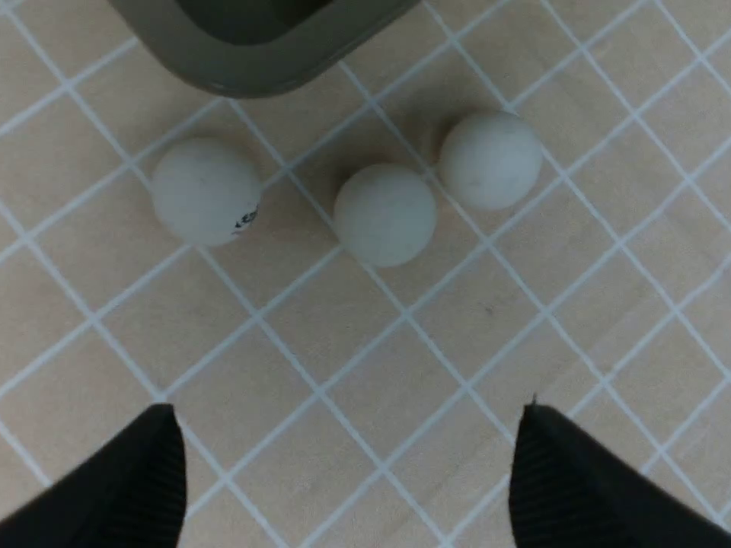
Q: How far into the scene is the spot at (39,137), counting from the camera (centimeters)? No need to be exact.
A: 27
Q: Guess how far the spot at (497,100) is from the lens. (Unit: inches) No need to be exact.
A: 12
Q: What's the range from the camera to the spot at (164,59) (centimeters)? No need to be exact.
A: 19
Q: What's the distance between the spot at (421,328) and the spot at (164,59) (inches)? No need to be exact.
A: 6
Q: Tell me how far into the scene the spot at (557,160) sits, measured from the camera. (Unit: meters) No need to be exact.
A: 0.31
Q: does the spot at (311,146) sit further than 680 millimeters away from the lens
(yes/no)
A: no
